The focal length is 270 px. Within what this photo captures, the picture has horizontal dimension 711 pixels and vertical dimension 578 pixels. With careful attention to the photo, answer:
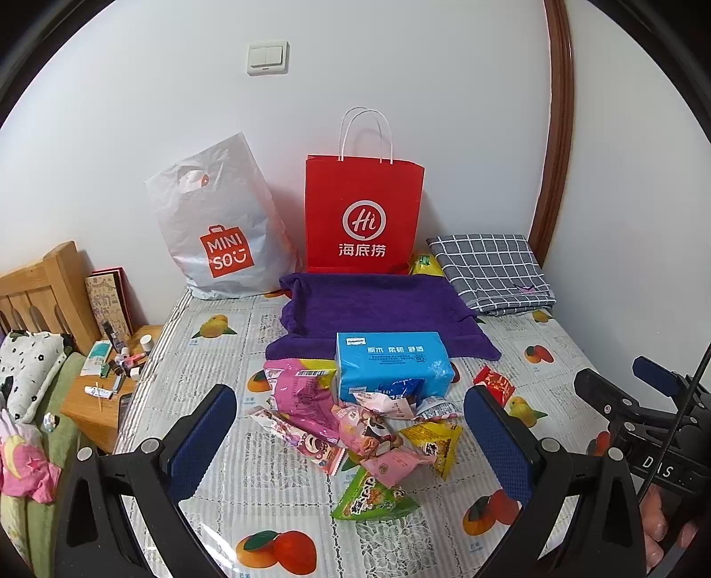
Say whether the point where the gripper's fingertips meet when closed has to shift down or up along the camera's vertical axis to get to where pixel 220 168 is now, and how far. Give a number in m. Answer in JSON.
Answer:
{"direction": "up", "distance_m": 0.256}

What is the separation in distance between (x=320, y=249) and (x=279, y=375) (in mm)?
302

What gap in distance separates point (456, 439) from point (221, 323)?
427mm

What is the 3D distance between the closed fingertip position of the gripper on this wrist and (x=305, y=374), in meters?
0.189

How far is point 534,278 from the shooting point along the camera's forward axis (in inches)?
24.78

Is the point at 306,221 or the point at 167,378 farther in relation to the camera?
the point at 306,221

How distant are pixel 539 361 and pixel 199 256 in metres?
0.695

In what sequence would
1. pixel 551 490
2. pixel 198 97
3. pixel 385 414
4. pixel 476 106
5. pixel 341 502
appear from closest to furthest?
pixel 551 490, pixel 341 502, pixel 385 414, pixel 198 97, pixel 476 106

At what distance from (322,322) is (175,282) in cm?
47.7

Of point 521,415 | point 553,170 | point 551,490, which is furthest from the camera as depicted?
point 553,170

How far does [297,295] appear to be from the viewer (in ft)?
1.642

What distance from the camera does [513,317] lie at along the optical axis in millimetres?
552

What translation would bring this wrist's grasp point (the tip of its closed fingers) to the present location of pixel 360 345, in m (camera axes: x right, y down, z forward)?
(0.013, 0.014, 0.236)

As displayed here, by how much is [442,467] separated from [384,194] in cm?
45.6

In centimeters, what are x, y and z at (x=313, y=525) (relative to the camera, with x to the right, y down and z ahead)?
(-3.9, 22.5, 21.7)

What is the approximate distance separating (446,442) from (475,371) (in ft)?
0.614

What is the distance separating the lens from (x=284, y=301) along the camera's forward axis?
1.759 feet

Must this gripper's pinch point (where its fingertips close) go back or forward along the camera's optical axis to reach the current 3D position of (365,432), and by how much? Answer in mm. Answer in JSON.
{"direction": "forward", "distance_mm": 141}

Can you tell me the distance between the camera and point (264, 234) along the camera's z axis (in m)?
0.463

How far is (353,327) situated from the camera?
0.485 meters

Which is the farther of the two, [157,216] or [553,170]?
[553,170]

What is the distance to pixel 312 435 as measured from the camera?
0.935ft

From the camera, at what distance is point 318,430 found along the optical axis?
30.9 centimetres

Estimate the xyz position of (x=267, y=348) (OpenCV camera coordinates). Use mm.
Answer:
(-126, 59, 397)

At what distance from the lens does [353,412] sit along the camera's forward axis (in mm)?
288

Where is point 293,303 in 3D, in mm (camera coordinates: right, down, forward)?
(-101, -10, 473)

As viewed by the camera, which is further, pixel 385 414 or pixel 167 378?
pixel 167 378
